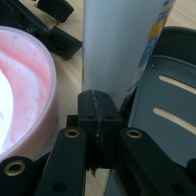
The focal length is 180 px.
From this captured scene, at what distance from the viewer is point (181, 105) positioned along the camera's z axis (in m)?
0.174

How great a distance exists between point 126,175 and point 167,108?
0.113 m

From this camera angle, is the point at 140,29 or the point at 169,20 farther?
the point at 169,20

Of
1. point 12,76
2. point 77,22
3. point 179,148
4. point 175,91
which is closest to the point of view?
point 12,76

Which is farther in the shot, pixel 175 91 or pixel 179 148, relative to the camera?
pixel 175 91

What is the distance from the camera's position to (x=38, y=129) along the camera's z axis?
0.081m

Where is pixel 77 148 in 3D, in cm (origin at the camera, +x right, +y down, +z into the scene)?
(-0.8, 1.8, 6.4)

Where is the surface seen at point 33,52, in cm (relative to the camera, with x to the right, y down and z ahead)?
(-3.8, -2.7, 10.0)

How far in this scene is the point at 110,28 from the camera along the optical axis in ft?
0.289

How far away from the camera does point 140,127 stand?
0.158m

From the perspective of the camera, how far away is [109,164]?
8.3 cm

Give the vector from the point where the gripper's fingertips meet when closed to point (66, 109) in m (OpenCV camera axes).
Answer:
(-0.023, 0.004, 0.049)

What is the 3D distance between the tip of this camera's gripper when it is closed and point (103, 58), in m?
0.032

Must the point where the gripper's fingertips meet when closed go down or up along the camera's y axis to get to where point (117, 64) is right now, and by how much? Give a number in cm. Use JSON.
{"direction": "up", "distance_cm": 2.6}

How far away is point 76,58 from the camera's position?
0.647 ft

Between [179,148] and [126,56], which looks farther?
[179,148]

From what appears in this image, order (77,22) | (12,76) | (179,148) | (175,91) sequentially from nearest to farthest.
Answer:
(12,76)
(179,148)
(175,91)
(77,22)

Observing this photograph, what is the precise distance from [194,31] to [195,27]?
8.2 centimetres

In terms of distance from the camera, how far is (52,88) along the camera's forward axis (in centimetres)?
9.0

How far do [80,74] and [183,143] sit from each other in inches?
4.39

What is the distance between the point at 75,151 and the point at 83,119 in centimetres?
2.0

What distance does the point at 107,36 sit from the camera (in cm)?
9.3

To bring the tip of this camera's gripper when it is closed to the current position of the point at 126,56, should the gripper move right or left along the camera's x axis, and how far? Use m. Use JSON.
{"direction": "right", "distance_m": 0.022}

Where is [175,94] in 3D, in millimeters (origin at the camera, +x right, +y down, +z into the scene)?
(73, -4, 180)

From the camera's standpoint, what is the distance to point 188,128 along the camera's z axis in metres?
0.163

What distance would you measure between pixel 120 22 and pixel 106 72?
29mm

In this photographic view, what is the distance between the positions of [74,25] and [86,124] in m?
0.185
